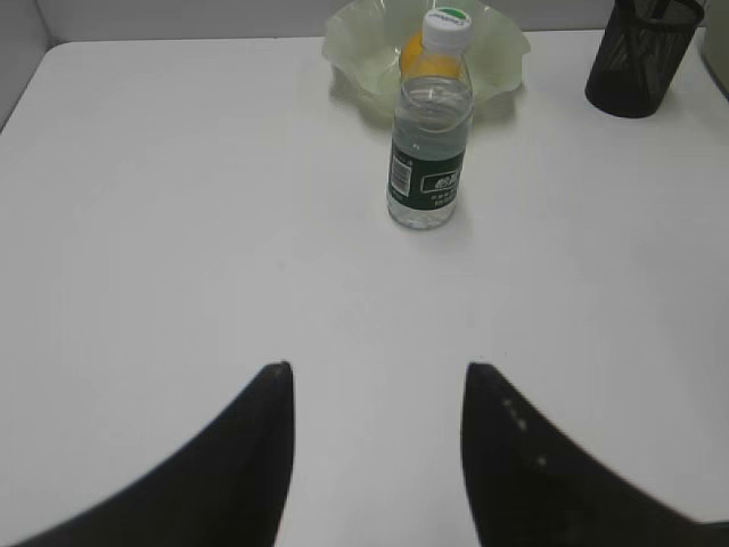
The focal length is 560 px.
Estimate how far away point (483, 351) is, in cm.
39.7
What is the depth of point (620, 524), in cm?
6.5
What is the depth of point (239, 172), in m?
0.514
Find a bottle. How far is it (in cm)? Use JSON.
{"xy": [434, 107], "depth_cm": 38.9}
